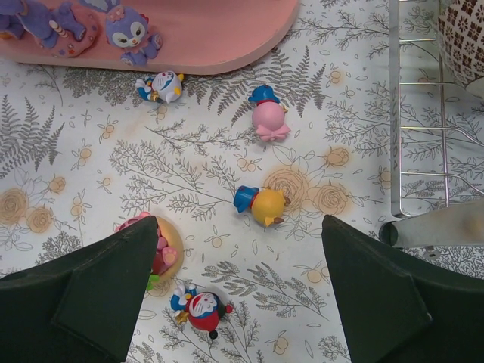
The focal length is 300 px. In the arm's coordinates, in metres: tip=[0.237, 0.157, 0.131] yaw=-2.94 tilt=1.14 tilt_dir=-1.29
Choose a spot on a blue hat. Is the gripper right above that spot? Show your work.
Blue hat: pixel (263, 94)
Where the gripper would land: (265, 241)
Gap right in the picture: about 0.004 m
Gap up in the picture: about 0.131 m
Picture right, in the arm's axes = (cos(yaw), sin(yaw)) = (cos(-2.94), sin(-2.94)) = (-0.980, -0.200)
Picture up, in the arm's axes = (-sin(yaw), cos(yaw)) = (0.200, -0.980)
Move = gap right * picture right + gap up * picture up = 0.004 * (-0.980, -0.200) + 0.131 * (0.200, -0.980) = (0.022, -0.129) m
Target = tip + move = (0.237, 0.157) + (0.022, -0.129) = (0.259, 0.028) m
Distance to move = sqrt(0.022^2 + (-0.129)^2) = 0.131 m
Lined up (within 0.02 m)? 0.131 >= 0.02, so no
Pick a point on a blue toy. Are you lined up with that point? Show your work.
Blue toy: pixel (162, 85)
Where the gripper would land: (265, 241)
Gap right in the picture: about -0.093 m
Gap up in the picture: about 0.146 m
Picture right, in the arm's axes = (cos(yaw), sin(yaw)) = (cos(-2.94), sin(-2.94)) = (-0.980, -0.200)
Picture up, in the arm's axes = (-sin(yaw), cos(yaw)) = (0.200, -0.980)
Move = gap right * picture right + gap up * picture up = -0.093 * (-0.980, -0.200) + 0.146 * (0.200, -0.980) = (0.120, -0.124) m
Target = tip + move = (0.237, 0.157) + (0.120, -0.124) = (0.357, 0.033) m
Distance to move = sqrt(0.120^2 + (-0.124)^2) = 0.173 m
Lined up (within 0.02 m)? 0.173 >= 0.02, so no
